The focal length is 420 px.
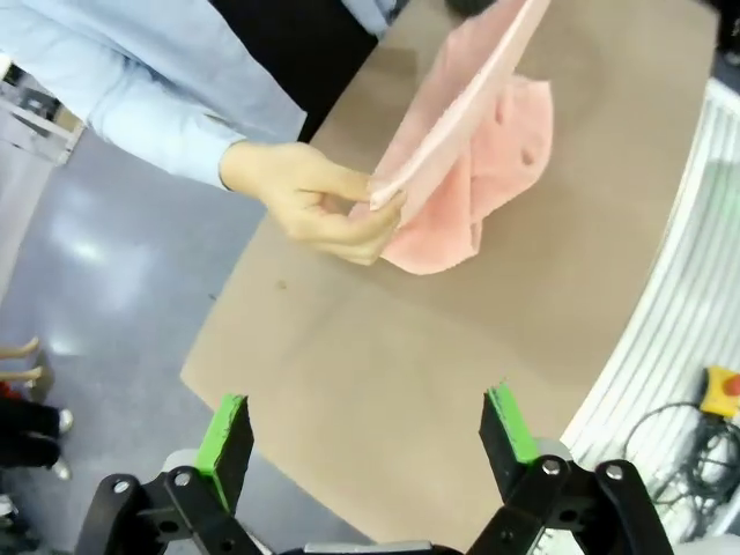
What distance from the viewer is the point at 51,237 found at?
7.378 ft

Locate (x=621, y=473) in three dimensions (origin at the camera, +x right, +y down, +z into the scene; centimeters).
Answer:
(6.7, 5.0, 8.9)

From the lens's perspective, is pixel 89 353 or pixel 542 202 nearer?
pixel 542 202

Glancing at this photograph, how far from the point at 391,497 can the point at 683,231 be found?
0.713 meters

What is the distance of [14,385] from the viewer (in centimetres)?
208.7

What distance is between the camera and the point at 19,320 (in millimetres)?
2274

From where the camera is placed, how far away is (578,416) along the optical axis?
653mm

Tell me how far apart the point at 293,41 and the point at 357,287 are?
1.347 feet

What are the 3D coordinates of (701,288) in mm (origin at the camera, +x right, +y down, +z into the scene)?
(626, 8, 611)

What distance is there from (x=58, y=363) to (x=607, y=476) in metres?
2.815

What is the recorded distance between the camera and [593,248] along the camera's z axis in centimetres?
55.4

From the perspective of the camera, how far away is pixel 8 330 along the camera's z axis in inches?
91.14

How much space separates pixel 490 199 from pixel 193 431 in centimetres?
166.2

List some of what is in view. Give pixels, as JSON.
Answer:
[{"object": "towel", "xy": [463, 174]}]

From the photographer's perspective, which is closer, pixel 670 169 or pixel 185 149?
pixel 185 149

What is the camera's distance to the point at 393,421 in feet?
1.971

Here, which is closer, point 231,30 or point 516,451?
point 516,451

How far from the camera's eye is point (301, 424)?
2.098 feet
